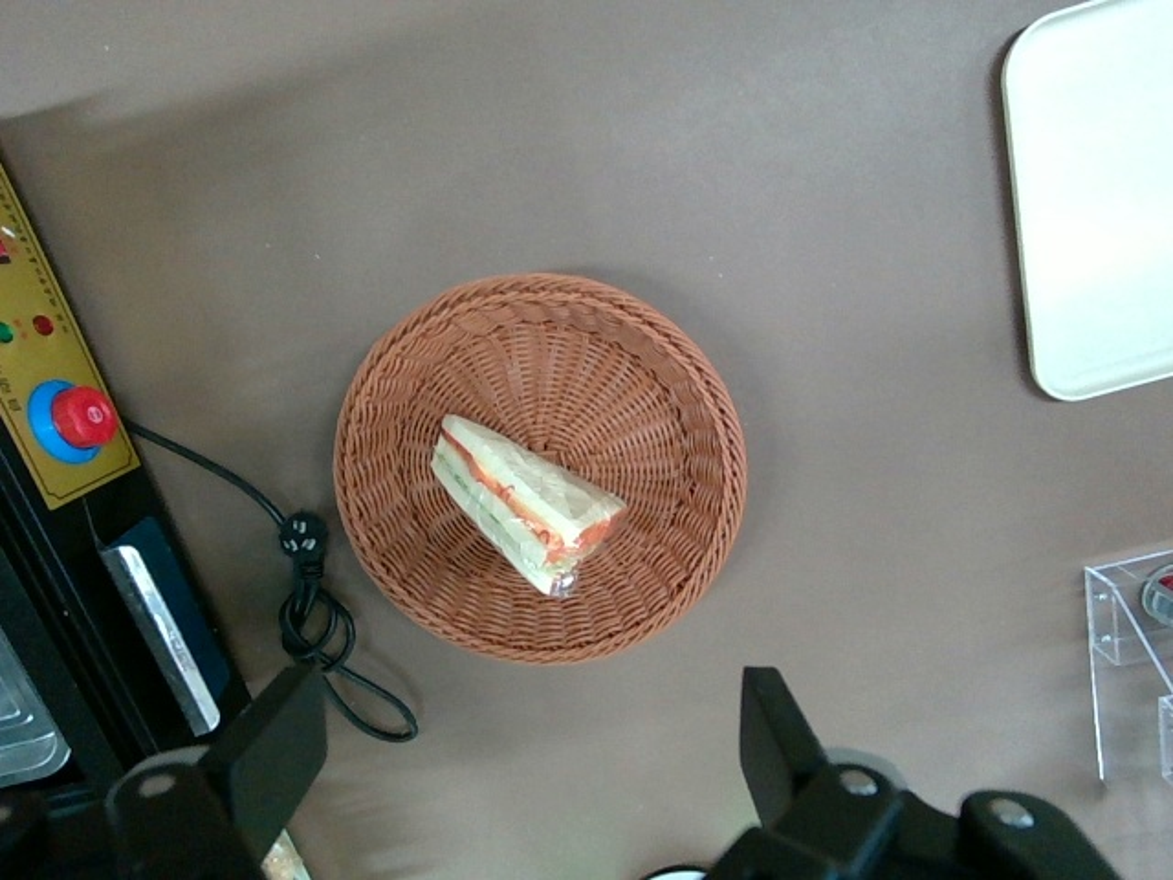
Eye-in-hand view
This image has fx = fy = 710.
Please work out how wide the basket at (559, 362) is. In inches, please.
Approximately 11.4 inches.

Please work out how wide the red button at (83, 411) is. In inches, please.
Approximately 1.8 inches.

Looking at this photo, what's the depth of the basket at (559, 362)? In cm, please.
52.2 centimetres, roughly.

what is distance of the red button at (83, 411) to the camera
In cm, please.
48.1 centimetres.

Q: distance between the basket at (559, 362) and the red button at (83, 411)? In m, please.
Roughly 0.328 metres.

